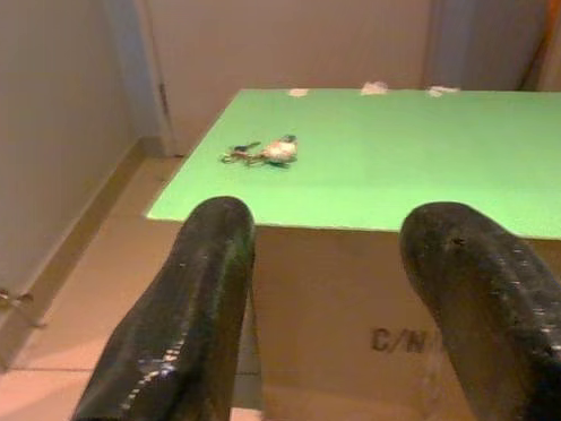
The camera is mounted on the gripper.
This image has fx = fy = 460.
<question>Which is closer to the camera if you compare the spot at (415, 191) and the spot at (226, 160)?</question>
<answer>spot at (415, 191)</answer>
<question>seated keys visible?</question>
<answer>no</answer>
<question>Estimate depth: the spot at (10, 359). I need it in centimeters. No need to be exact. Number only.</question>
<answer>98</answer>
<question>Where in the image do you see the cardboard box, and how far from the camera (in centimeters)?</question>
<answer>(388, 324), 64cm</answer>
